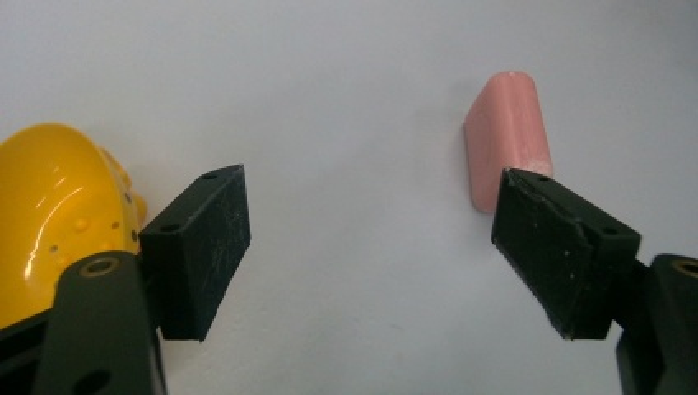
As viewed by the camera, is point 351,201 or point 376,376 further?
point 351,201

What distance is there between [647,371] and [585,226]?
2.7cm

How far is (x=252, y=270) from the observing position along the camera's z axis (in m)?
0.214

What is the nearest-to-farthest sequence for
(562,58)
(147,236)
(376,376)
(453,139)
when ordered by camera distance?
(147,236), (376,376), (453,139), (562,58)

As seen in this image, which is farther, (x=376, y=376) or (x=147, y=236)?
(x=376, y=376)

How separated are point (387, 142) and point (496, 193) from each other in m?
0.082

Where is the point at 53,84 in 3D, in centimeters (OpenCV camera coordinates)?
(-21.2, -8.1, 25.5)

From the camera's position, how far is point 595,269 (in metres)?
0.071

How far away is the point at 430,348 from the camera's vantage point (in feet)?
0.668

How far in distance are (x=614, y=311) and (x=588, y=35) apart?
0.319 metres

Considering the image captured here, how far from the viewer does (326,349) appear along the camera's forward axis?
7.88 inches

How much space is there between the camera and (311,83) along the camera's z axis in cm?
26.9

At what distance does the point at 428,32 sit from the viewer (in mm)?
294

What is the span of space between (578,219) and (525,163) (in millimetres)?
129

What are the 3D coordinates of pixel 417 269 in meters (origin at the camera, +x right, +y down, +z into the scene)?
(0.042, 0.044, 0.220)

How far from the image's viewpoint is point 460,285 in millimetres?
218

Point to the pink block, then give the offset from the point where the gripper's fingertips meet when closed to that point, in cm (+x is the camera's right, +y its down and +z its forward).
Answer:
(506, 137), offset (8.4, -3.0, 9.4)

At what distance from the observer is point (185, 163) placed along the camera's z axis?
238 millimetres
